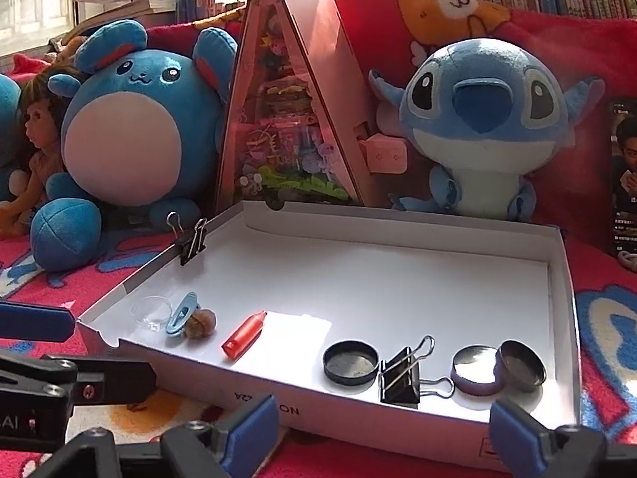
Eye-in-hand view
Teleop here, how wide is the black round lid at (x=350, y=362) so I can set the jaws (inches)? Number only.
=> 1.3
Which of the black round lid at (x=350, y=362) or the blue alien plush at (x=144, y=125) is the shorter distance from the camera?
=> black round lid
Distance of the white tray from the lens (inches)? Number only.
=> 14.1
